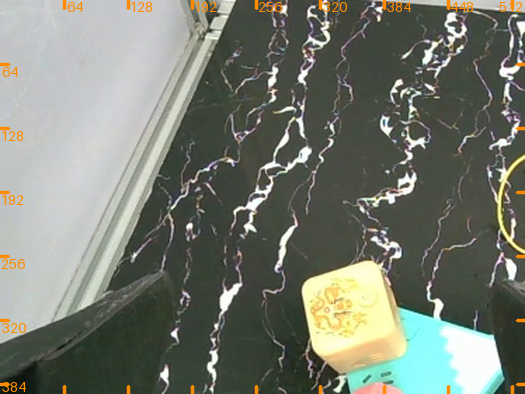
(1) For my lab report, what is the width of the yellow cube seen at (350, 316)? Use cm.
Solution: About 5.9 cm, judging by the image.
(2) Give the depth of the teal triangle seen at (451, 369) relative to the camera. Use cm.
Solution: Estimated at 38.2 cm.
